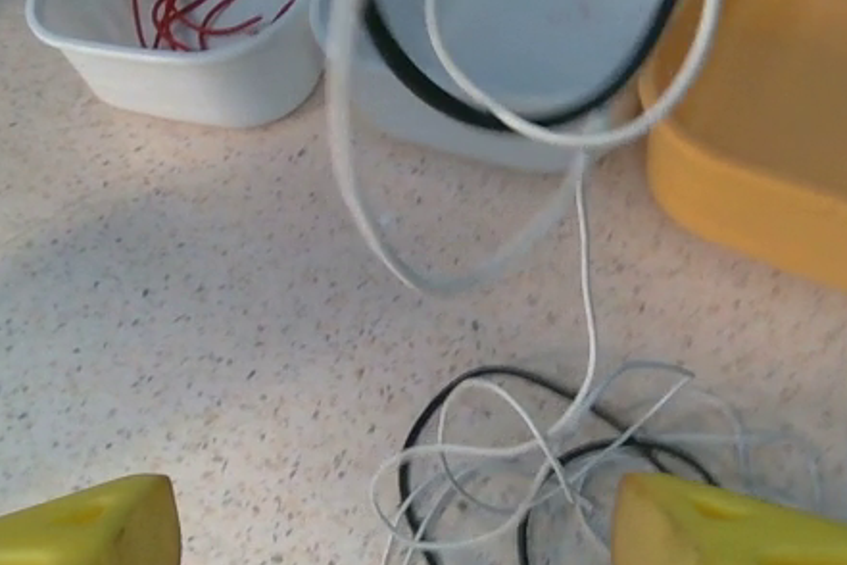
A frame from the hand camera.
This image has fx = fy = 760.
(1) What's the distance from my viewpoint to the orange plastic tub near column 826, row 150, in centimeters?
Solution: The camera is 33.5 centimetres from the orange plastic tub.
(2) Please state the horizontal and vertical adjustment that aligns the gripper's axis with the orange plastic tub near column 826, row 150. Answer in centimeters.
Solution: In gripper coordinates, pointing the fingers straight at the orange plastic tub near column 826, row 150 calls for a shift of 19.6 centimetres right and 4.2 centimetres down.
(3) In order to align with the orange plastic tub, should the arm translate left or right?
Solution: Confirmed: right.
